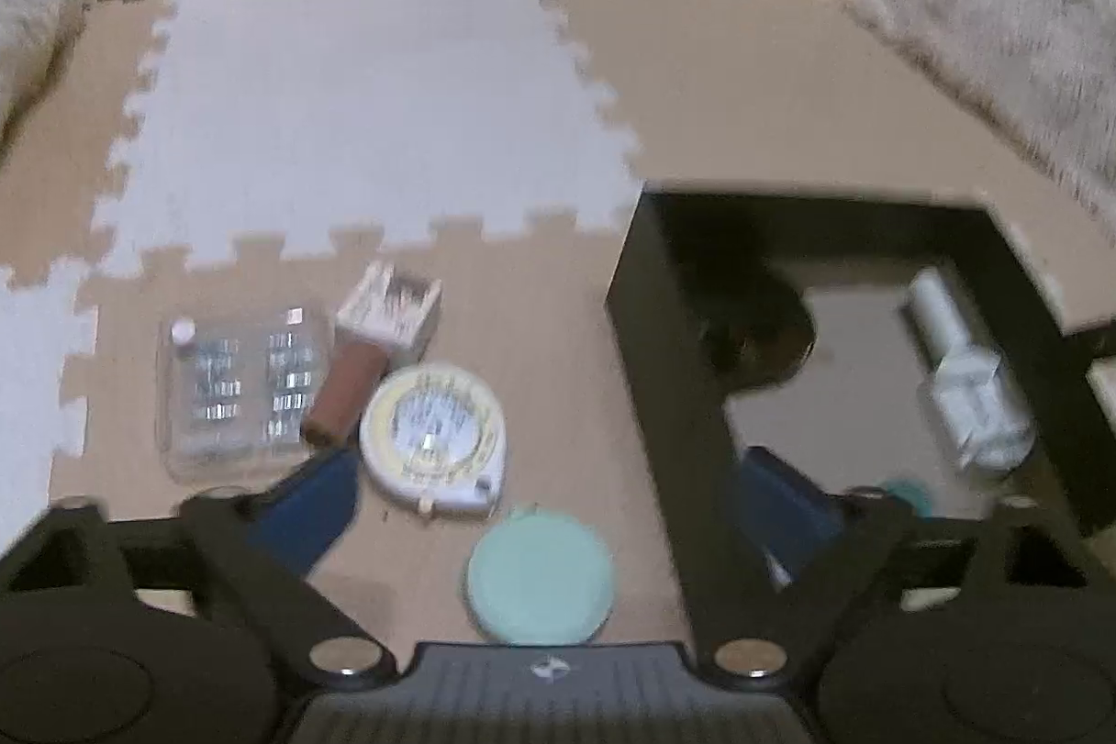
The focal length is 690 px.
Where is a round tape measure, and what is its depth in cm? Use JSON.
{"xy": [435, 424], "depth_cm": 23.6}
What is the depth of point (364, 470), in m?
0.237
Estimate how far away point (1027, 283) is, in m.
0.271
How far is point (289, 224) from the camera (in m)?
0.305
